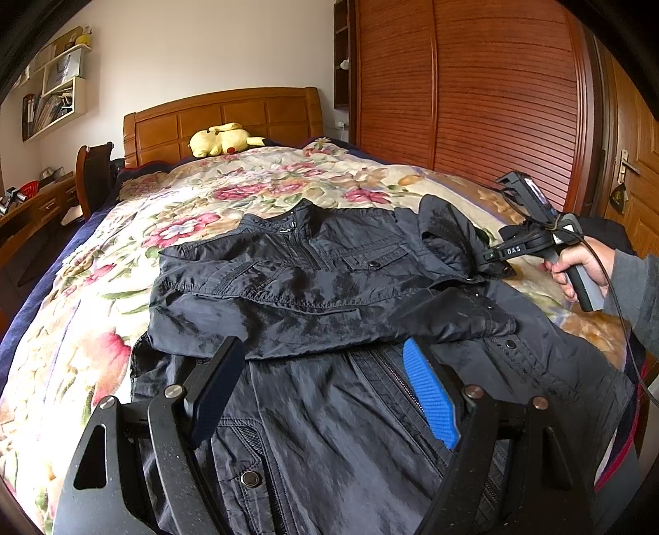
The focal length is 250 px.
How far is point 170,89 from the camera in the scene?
113.5cm

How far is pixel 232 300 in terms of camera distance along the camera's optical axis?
0.964ft

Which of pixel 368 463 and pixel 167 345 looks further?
pixel 167 345

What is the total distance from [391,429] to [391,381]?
0.053 m

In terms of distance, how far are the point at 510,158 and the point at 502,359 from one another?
0.828 m

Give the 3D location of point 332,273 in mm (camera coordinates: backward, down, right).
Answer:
(-367, -3, 13)

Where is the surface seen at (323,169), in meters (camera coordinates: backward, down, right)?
(-1.043, -0.467, 0.002)

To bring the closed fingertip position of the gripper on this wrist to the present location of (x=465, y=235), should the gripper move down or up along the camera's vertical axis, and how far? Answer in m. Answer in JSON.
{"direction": "up", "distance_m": 0.096}

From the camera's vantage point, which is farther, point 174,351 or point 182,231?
point 182,231

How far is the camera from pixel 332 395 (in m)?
0.208

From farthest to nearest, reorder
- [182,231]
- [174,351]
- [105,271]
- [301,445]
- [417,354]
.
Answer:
[182,231], [105,271], [174,351], [301,445], [417,354]

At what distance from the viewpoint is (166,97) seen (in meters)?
1.156

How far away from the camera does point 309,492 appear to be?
0.132m

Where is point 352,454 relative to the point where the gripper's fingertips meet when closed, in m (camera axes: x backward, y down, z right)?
(-0.025, 0.098, 0.022)

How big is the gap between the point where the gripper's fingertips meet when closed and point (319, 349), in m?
0.120

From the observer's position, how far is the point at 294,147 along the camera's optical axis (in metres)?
1.550

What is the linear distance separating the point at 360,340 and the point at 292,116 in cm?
180.4

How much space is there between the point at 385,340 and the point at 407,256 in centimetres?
20.8

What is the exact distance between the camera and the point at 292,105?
5.008 feet

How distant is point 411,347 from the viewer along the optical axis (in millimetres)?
109

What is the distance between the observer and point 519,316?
0.883 feet

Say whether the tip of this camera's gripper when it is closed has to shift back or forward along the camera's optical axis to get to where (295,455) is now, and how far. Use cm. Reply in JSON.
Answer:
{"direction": "forward", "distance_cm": 2.7}

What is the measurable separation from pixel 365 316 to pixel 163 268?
0.325 metres

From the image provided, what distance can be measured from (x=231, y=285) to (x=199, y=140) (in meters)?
1.361

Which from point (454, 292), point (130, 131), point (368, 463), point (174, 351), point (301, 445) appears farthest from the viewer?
point (130, 131)

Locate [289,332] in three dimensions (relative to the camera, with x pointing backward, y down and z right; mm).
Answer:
(-266, 60, -36)

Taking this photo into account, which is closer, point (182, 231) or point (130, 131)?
point (182, 231)
